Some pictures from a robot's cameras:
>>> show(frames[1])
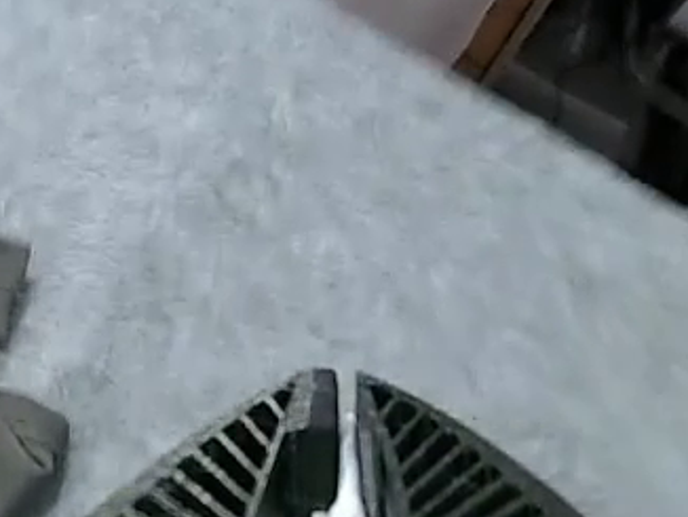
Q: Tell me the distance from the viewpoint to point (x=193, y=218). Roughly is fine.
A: 34 cm
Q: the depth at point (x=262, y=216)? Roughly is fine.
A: 35 cm
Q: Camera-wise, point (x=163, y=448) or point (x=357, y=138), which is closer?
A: point (x=163, y=448)
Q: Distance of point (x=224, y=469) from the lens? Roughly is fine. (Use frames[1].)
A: 11 cm
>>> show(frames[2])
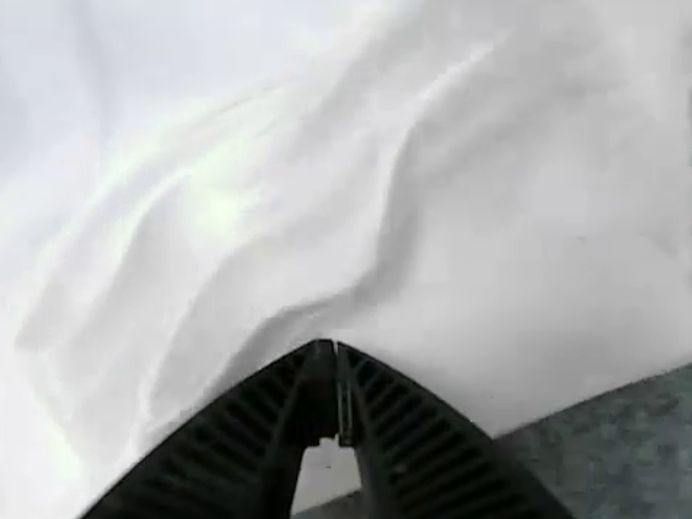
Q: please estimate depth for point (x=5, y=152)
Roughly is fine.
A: 14 cm
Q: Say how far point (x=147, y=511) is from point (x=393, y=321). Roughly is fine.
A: 7 cm
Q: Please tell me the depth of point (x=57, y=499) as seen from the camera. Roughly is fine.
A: 14 cm
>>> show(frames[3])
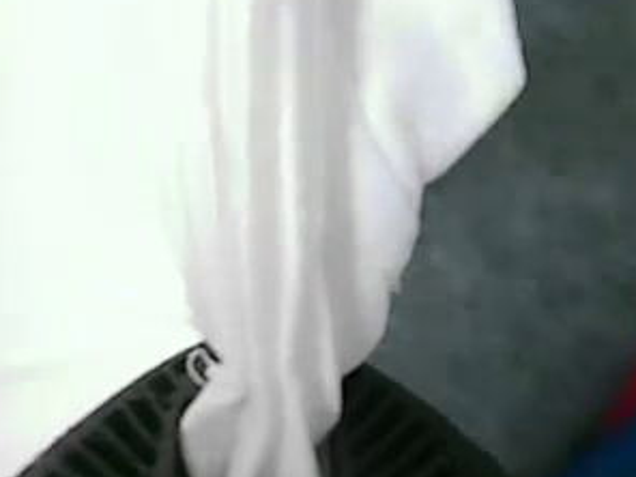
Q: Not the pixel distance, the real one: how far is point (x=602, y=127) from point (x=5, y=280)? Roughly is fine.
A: 15 cm
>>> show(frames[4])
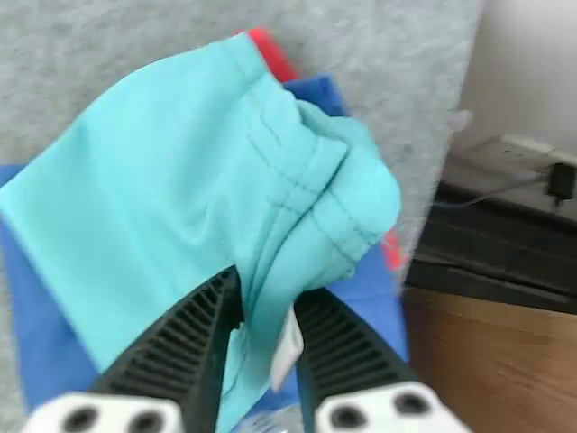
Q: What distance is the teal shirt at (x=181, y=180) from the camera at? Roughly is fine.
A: 18 cm
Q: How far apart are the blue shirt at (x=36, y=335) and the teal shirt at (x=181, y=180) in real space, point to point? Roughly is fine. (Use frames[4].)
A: 11 cm
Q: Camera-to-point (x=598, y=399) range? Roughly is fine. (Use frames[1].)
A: 34 cm
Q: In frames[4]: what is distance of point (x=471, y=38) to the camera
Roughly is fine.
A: 26 cm
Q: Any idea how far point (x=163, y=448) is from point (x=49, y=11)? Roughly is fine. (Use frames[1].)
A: 18 cm
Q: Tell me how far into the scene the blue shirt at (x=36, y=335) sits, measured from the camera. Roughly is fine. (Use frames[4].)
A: 21 cm
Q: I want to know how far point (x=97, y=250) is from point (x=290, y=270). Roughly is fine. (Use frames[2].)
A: 4 cm
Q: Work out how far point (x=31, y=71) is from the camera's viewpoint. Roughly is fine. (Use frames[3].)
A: 23 cm
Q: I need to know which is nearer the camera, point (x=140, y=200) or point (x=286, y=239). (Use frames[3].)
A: point (x=286, y=239)
